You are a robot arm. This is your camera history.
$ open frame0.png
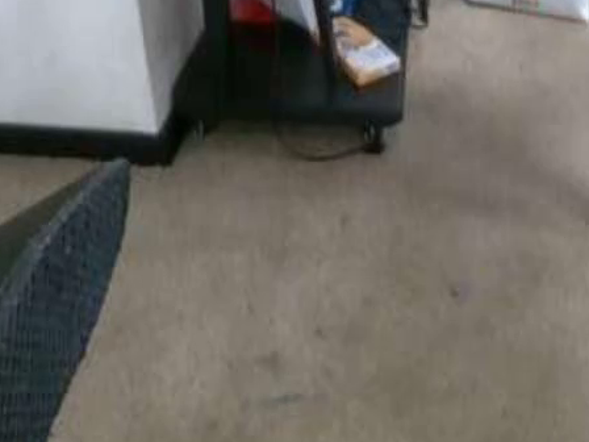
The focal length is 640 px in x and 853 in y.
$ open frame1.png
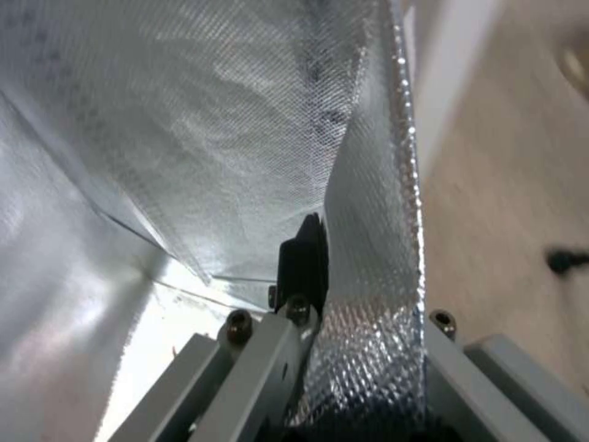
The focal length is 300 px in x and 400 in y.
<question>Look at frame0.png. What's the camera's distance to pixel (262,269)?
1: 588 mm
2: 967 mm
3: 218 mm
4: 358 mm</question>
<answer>2</answer>
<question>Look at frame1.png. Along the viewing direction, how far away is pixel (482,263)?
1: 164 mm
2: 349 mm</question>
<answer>2</answer>
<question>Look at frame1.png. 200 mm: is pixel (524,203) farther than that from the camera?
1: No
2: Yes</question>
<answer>2</answer>
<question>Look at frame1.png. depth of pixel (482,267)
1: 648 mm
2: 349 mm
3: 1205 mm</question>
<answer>2</answer>
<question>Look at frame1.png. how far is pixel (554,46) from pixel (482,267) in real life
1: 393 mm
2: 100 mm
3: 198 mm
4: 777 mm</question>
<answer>1</answer>
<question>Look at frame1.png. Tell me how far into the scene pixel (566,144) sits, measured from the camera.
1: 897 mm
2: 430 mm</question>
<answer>2</answer>
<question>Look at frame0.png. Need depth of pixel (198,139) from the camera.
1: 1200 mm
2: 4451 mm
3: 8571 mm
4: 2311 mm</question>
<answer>1</answer>
